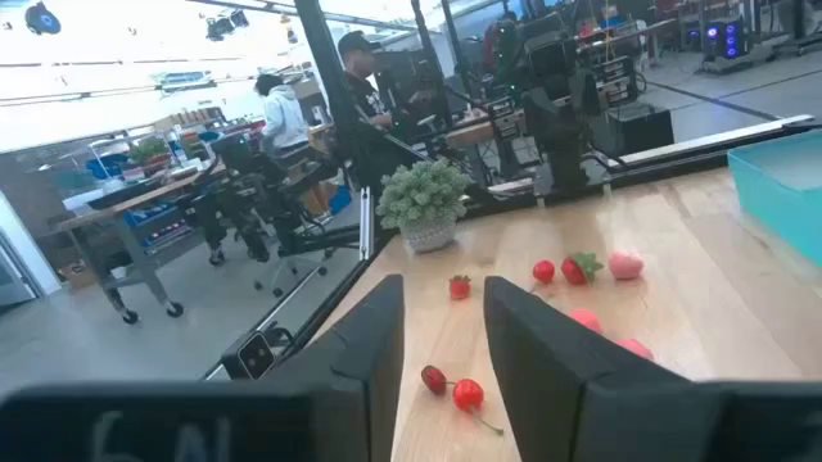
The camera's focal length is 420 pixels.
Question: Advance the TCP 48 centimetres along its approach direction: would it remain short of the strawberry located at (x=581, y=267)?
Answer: no

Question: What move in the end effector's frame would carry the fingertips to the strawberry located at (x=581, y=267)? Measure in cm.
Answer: The hand-frame displacement from the fingertips to the strawberry located at (x=581, y=267) is 17.5 centimetres right, 14.0 centimetres down and 31.3 centimetres forward.

